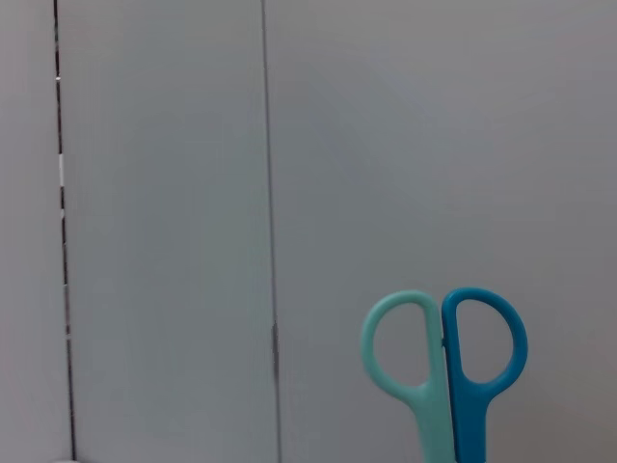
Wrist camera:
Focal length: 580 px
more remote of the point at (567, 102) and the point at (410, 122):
the point at (410, 122)
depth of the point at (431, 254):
37.7 cm
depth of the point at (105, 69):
64.4 cm
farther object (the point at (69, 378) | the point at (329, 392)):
the point at (69, 378)
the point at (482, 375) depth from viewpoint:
36.6 cm
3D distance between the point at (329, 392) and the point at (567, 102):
26.0 cm
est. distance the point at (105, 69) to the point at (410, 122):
40.1 cm
